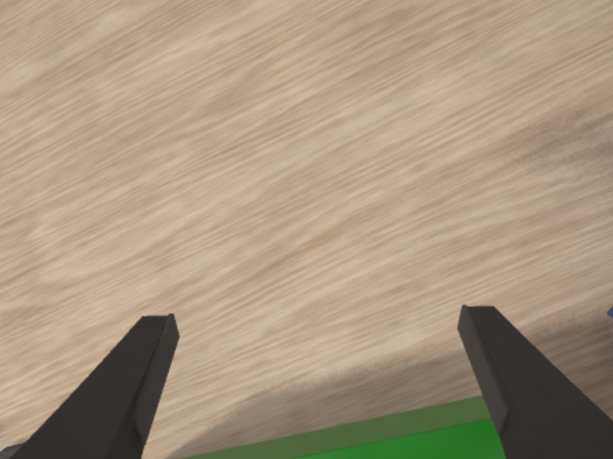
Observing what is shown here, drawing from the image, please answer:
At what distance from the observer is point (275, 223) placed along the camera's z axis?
0.748 feet

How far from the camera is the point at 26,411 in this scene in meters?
0.24

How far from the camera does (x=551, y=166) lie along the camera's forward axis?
20.1 centimetres

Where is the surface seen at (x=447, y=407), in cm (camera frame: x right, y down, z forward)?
(5.7, 7.2, 18.1)

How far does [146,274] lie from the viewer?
0.24 m

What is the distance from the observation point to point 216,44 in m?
0.26

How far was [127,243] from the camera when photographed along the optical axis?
24.7 centimetres

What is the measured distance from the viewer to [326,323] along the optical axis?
0.695 feet

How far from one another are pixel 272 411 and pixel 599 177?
179mm

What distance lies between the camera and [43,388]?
242 millimetres

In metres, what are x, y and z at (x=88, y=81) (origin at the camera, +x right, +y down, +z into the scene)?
(-0.130, -0.088, 0.276)

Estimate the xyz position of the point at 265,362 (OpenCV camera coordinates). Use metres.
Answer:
(-0.019, 0.063, 0.215)

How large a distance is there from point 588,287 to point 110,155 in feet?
0.82

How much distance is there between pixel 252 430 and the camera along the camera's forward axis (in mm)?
210

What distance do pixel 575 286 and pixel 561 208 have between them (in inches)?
1.35

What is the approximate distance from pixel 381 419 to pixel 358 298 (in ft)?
0.17
